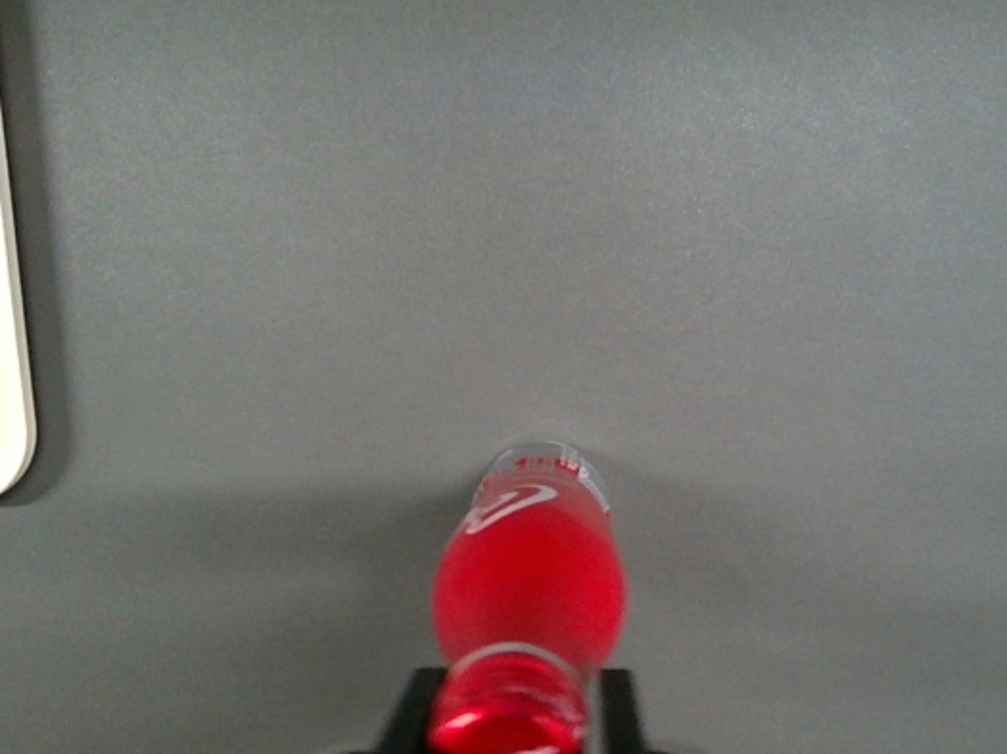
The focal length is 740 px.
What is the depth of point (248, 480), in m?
0.297
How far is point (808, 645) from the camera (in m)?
0.310
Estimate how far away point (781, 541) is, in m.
0.302
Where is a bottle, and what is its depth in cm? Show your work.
Position in the image: (528, 588)
Edge pixels: (438, 635), (614, 642)
Size in pixels = √((614 − 438)² + (642 − 635)²) = 176 px
True size ≈ 4.2 cm
Distance = focal length × true size / size in pixels = 740 × 4.2 / 176 = 17.7 cm
